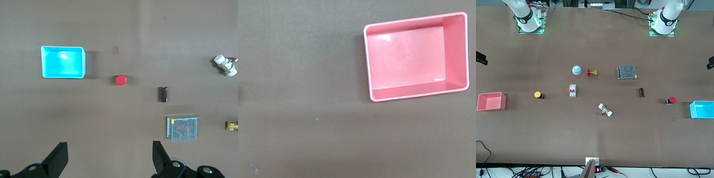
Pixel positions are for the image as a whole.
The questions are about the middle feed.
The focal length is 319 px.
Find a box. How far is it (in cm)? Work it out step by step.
Position in the image: (419, 91)
Endpoints: (367, 63), (467, 51)
Size in the image = √((467 − 367)² + (63 − 51)²) = 101 px
True size ≈ 15.1 cm
Depth = focal length × true size / size in the image = 319 × 15.1 / 101 = 47.7 cm
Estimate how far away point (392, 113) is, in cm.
54.1
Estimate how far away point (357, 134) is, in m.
0.550
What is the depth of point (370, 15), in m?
0.504
